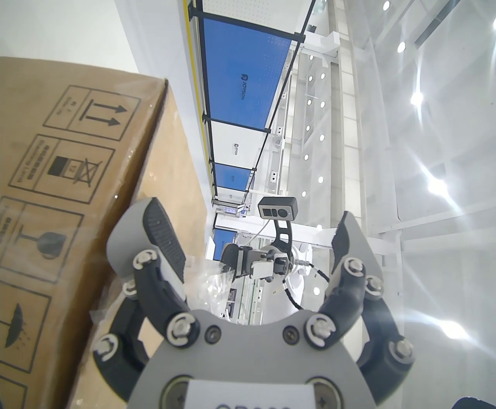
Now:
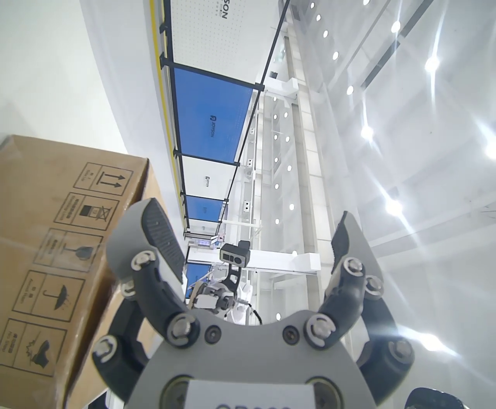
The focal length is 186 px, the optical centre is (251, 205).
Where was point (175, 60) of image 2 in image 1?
[204, 9]
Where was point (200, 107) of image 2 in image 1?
[229, 65]
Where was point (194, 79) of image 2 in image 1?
[224, 31]
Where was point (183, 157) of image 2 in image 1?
[212, 122]
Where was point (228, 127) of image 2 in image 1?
[259, 88]
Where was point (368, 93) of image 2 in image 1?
[422, 52]
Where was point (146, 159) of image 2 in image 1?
[164, 81]
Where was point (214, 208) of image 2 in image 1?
[241, 177]
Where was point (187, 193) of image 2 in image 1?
[216, 160]
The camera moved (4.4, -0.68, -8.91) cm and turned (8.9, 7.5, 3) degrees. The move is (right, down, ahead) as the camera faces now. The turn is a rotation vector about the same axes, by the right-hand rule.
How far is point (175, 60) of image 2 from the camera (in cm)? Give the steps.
In image 1: (204, 9)
Lens distortion: too large to triangulate
Estimated depth ≈ 194.6 cm
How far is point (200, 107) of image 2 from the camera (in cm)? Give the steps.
In image 1: (229, 65)
Lens distortion: small
Corrected for the turn = (229, 65) rotated by (-8.9, -7.5, -3) degrees = (201, 105)
Disparity in y = 105 - 107 = -2 px, too small to triangulate
Estimated depth ≈ 240.8 cm
